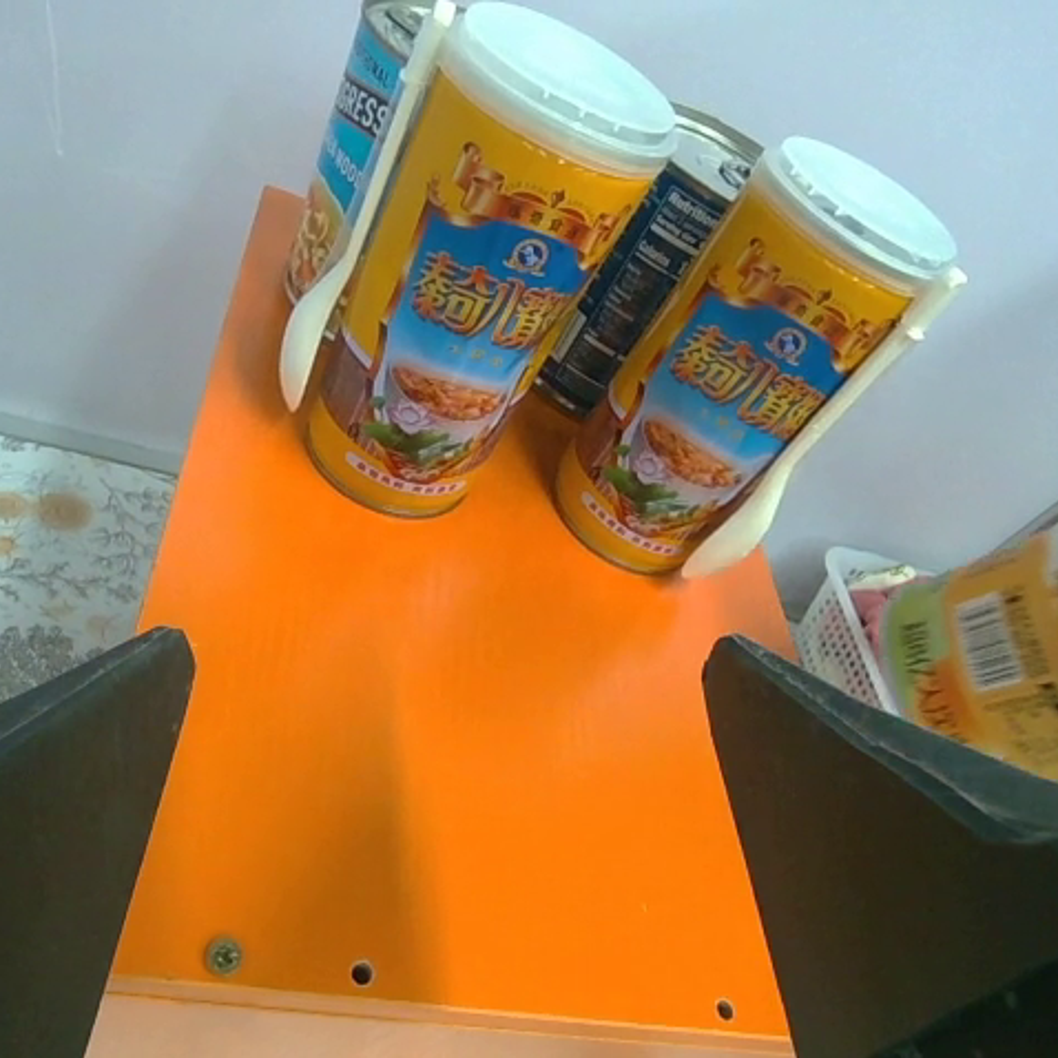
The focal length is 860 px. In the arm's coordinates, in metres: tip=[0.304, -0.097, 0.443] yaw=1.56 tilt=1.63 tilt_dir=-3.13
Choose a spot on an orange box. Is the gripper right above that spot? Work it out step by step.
Orange box: at (445, 775)
Where the gripper would land: (295, 853)
Offset right in the picture ≈ 0.040 m
Offset up in the picture ≈ 0.028 m
Picture right, in the arm's axes = (cos(yaw), sin(yaw)) = (cos(1.56), sin(1.56)) = (0.011, 1.000)
Picture up, in the arm's axes = (-sin(yaw), cos(yaw)) = (-1.000, 0.011)
Move = offset right · picture right + offset up · picture up = 0.040 · (0.011, 1.000) + 0.028 · (-1.000, 0.011) = (-0.028, 0.040) m
Target = tip + move = (0.304, -0.097) + (-0.028, 0.040) = (0.276, -0.057) m
Distance to move = √((-0.028)² + 0.040²) = 0.049 m
Lined up (within 0.02 m)? 0.049 ≥ 0.02, so no
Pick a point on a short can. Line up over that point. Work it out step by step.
Short can: at (682, 211)
Where the gripper would land: (295, 853)
Offset right in the picture ≈ 0.087 m
Offset up in the picture ≈ 0.209 m
Picture right, in the arm's axes = (cos(yaw), sin(yaw)) = (cos(1.56), sin(1.56)) = (0.011, 1.000)
Picture up, in the arm's axes = (-sin(yaw), cos(yaw)) = (-1.000, 0.011)
Move = offset right · picture right + offset up · picture up = 0.087 · (0.011, 1.000) + 0.209 · (-1.000, 0.011) = (-0.208, 0.089) m
Target = tip + move = (0.304, -0.097) + (-0.208, 0.089) = (0.096, -0.008) m
Distance to move = √((-0.208)² + 0.089²) = 0.226 m
Already lined up (within 0.02 m)? 0.226 ≥ 0.02, so no
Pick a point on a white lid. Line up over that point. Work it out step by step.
White lid: at (848, 198)
Where the gripper would land: (295, 853)
Offset right in the picture ≈ 0.099 m
Offset up in the picture ≈ 0.146 m
Picture right, in the arm's axes = (cos(yaw), sin(yaw)) = (cos(1.56), sin(1.56)) = (0.011, 1.000)
Picture up, in the arm's axes = (-sin(yaw), cos(yaw)) = (-1.000, 0.011)
Move = offset right · picture right + offset up · picture up = 0.099 · (0.011, 1.000) + 0.146 · (-1.000, 0.011) = (-0.145, 0.101) m
Target = tip + move = (0.304, -0.097) + (-0.145, 0.101) = (0.159, 0.004) m
Distance to move = √((-0.145)² + 0.101²) = 0.177 m
Already lined up (within 0.02 m)? 0.177 ≥ 0.02, so no
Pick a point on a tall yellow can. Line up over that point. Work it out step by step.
Tall yellow can: at (538, 142)
Where the gripper would land: (295, 853)
Offset right in the picture ≈ 0.006 m
Offset up in the picture ≈ 0.119 m
Picture right, in the arm's axes = (cos(yaw), sin(yaw)) = (cos(1.56), sin(1.56)) = (0.011, 1.000)
Picture up, in the arm's axes = (-sin(yaw), cos(yaw)) = (-1.000, 0.011)
Move = offset right · picture right + offset up · picture up = 0.006 · (0.011, 1.000) + 0.119 · (-1.000, 0.011) = (-0.119, 0.007) m
Target = tip + move = (0.304, -0.097) + (-0.119, 0.007) = (0.185, -0.090) m
Distance to move = √((-0.119)² + 0.007²) = 0.119 m
Already lined up (within 0.02 m)? 0.119 ≥ 0.02, so no
